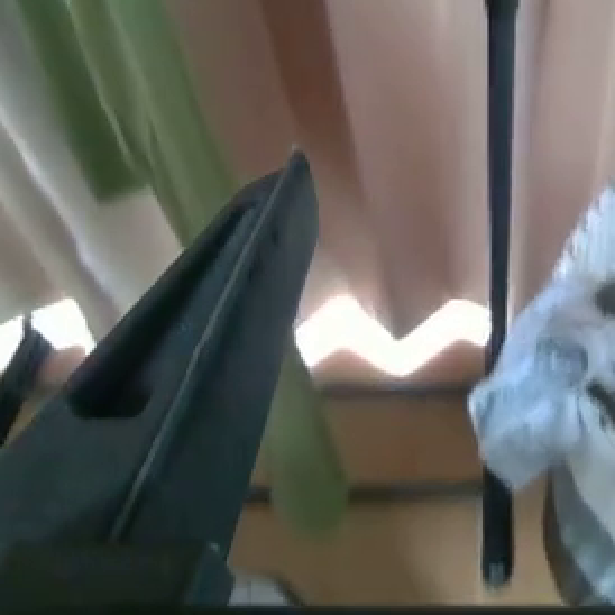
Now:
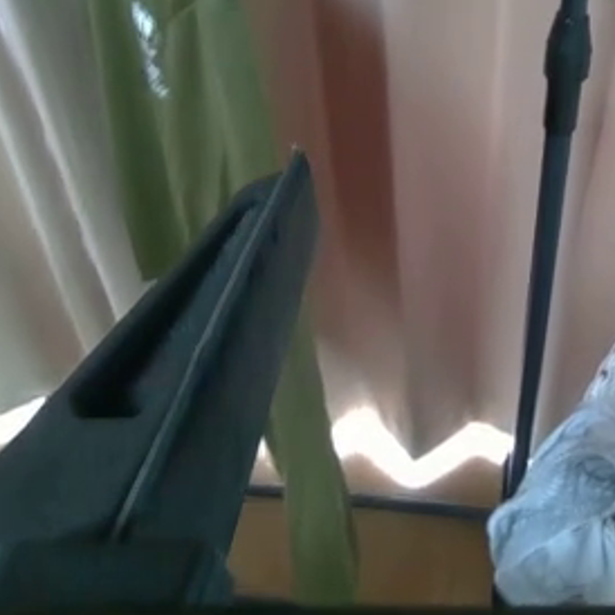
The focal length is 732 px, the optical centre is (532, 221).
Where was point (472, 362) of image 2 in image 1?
[443, 246]
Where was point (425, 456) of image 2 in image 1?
[407, 336]
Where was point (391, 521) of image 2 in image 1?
[376, 407]
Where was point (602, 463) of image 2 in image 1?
[571, 342]
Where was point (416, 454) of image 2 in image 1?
[398, 335]
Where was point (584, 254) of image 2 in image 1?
[543, 132]
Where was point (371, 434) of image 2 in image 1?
[352, 321]
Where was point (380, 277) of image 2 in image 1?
[339, 171]
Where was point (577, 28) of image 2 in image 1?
out of view
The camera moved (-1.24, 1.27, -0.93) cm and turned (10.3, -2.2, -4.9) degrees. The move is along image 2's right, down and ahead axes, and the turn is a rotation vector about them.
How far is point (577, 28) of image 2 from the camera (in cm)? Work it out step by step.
Match in image 1: out of view, so can't triangulate
Depth by eye ~ 48.7 cm
